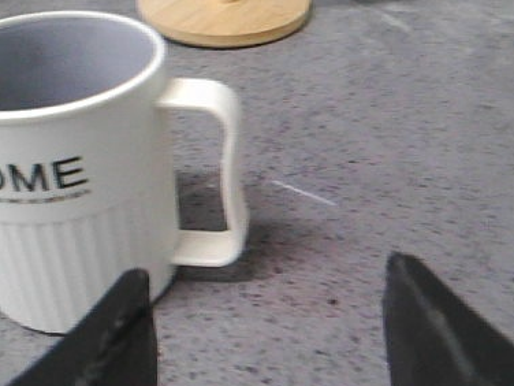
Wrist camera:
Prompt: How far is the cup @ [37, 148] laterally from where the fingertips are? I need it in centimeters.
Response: 6.7 cm to the left.

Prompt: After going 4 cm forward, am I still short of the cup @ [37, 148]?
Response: Yes.

